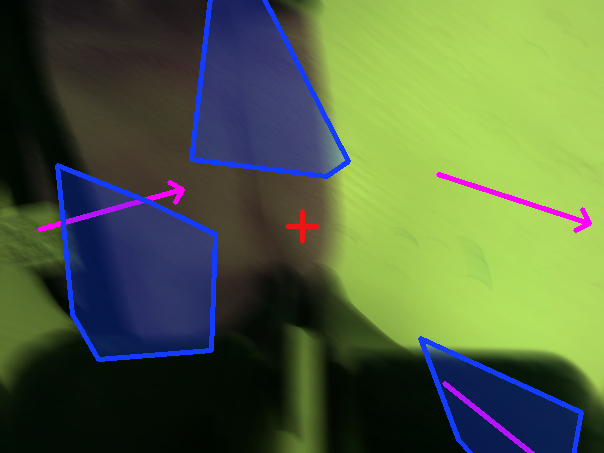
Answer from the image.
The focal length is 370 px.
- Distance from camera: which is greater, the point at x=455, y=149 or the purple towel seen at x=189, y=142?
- The point at x=455, y=149
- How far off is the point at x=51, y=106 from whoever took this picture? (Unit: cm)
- 12.5 centimetres
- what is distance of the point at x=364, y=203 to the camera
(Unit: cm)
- 17.3 centimetres
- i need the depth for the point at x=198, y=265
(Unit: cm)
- 13.9 centimetres
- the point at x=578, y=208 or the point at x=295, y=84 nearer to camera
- The point at x=295, y=84
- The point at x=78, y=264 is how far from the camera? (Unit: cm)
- 13.2 centimetres
